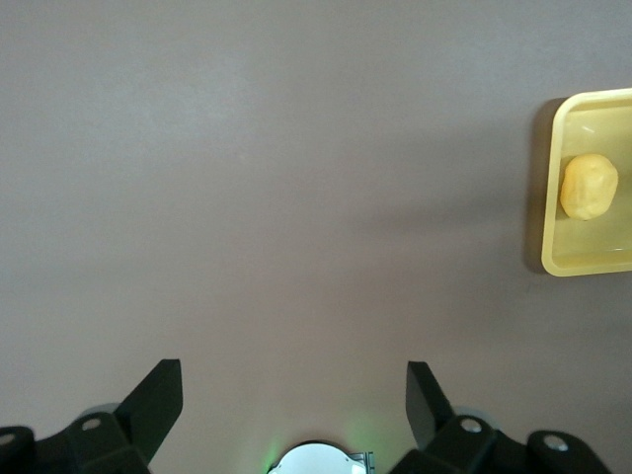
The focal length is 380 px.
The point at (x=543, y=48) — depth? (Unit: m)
approx. 0.504 metres

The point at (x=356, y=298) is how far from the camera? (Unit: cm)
approx. 61.5 centimetres

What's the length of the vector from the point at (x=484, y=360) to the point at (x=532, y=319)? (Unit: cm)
approx. 10.5 centimetres

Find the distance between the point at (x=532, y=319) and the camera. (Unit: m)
approx. 0.621 metres

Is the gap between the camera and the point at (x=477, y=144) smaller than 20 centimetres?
no

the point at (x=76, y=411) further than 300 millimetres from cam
yes

